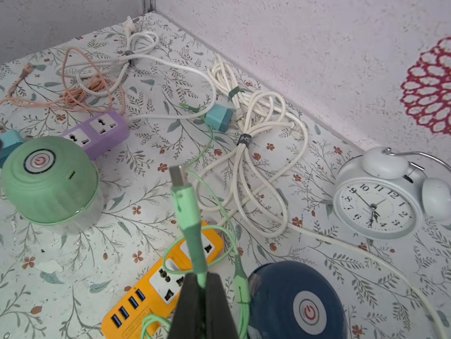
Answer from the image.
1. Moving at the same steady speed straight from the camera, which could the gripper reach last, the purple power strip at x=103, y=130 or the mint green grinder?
The purple power strip
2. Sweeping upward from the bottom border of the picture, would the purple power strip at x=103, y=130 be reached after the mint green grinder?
Yes
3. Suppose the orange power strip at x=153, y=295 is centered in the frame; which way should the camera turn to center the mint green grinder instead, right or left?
Left
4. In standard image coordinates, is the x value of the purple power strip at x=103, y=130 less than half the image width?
Yes
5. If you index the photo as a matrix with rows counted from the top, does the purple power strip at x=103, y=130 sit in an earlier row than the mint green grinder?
Yes
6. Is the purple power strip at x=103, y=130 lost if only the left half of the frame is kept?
No
